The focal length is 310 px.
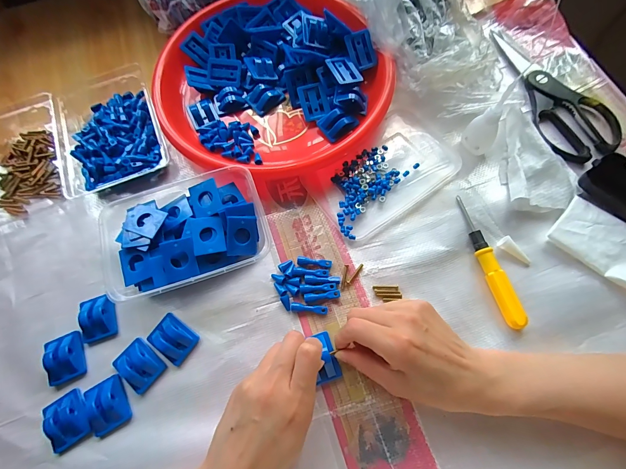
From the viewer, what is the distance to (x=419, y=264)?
0.333 m

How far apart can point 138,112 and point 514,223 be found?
476mm

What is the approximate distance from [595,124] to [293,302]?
16.41 inches

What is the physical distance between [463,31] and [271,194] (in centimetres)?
30.8

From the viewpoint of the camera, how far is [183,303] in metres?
0.335

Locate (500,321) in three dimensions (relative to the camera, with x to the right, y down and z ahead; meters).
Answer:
(0.187, 0.087, 0.311)

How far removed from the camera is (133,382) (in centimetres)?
29.9

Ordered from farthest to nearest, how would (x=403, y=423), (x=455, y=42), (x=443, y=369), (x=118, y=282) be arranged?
(x=455, y=42)
(x=118, y=282)
(x=403, y=423)
(x=443, y=369)

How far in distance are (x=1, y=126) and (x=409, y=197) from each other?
0.557 m

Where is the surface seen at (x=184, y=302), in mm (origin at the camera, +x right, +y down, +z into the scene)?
(-138, 73, 336)

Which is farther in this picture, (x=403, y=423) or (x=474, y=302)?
(x=474, y=302)

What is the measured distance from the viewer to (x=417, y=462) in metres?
0.272

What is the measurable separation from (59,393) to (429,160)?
1.533ft

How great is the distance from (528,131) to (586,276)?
0.170 m

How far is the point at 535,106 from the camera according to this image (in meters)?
0.390

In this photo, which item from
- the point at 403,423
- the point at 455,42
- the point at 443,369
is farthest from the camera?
the point at 455,42

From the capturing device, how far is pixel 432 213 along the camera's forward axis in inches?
13.82

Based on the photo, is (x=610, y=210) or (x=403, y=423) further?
(x=610, y=210)

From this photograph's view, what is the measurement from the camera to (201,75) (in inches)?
16.50

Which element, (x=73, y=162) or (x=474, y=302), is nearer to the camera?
(x=474, y=302)

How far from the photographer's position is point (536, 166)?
347 millimetres

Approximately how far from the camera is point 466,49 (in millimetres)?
354

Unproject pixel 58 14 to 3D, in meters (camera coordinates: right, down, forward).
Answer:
(-0.412, -0.356, 0.504)
